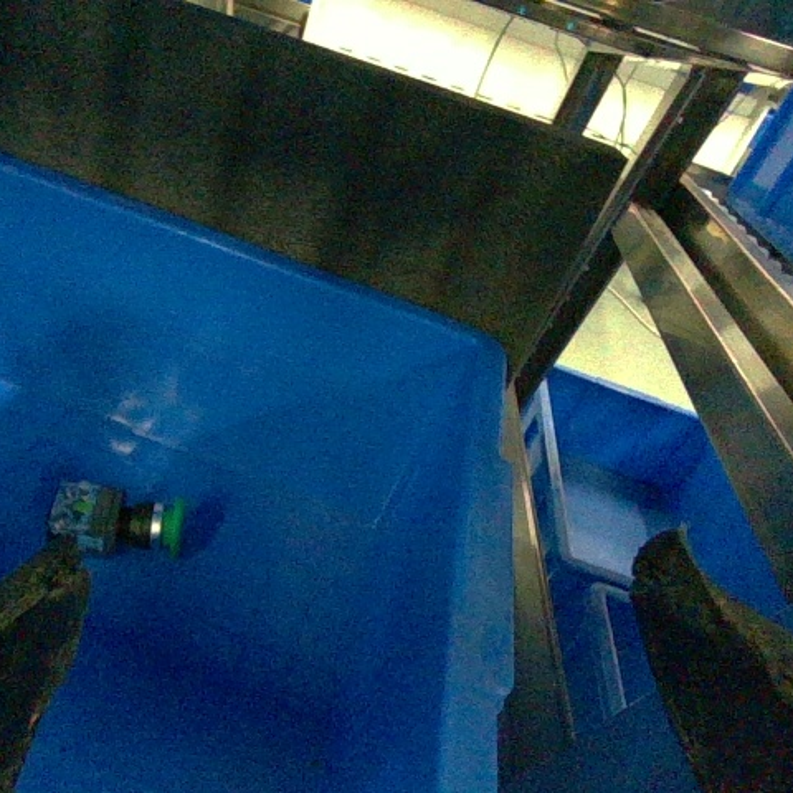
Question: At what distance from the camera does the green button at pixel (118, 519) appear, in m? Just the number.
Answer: 0.392

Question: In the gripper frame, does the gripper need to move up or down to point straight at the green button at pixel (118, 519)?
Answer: down

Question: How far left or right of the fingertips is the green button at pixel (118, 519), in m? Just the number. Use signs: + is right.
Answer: -0.121

